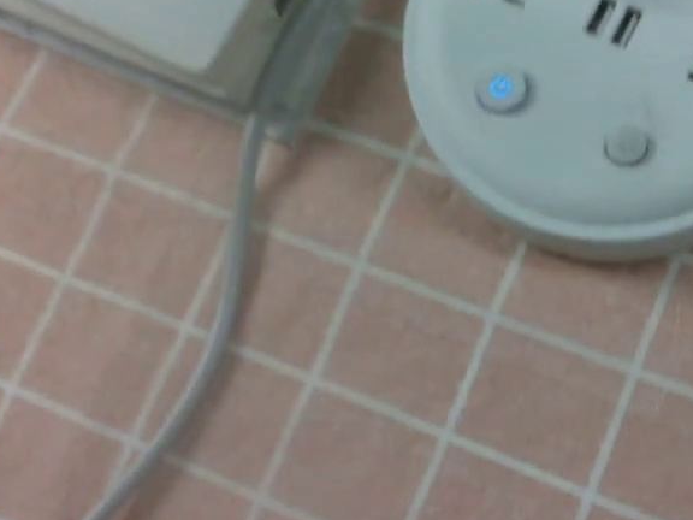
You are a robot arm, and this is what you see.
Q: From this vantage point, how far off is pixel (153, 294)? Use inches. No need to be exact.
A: The camera is 15in from pixel (153, 294).
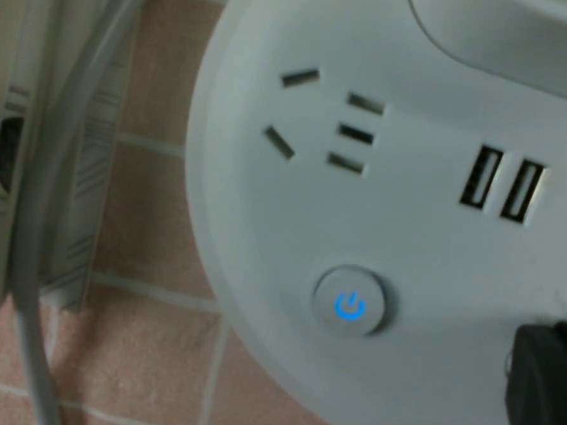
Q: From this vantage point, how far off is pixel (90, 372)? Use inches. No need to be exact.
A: The camera is 7in from pixel (90, 372).
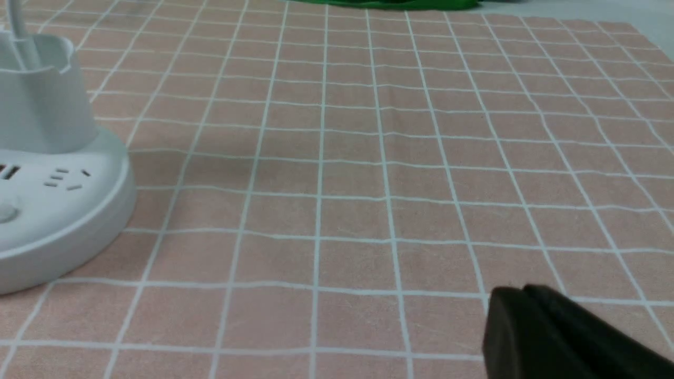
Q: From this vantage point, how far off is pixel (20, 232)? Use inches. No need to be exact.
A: The camera is 9in from pixel (20, 232).
